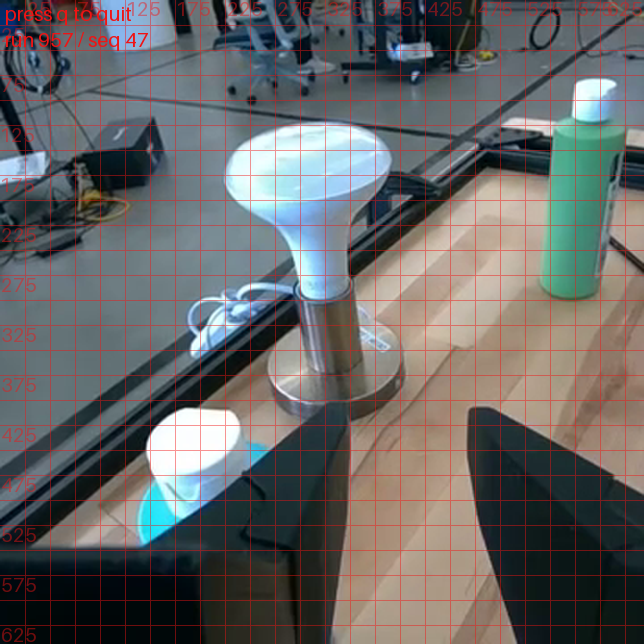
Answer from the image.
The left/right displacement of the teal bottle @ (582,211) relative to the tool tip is 15.5 centimetres to the right.
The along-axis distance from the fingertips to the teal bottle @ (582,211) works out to 33.3 centimetres.
